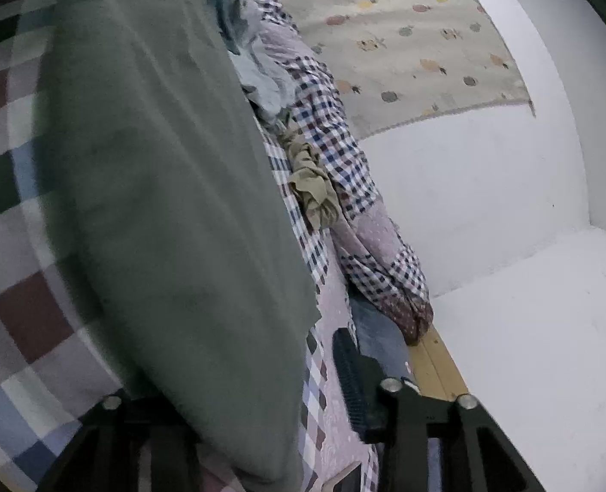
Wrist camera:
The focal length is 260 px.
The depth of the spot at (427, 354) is 3.5 feet.
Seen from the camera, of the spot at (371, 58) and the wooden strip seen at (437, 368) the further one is the spot at (371, 58).
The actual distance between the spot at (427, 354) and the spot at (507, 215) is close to 3.6 feet.
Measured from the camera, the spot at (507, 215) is 4.5 feet away.
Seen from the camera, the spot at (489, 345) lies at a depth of 3.2 feet.
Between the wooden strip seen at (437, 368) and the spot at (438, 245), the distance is 2.5 feet.
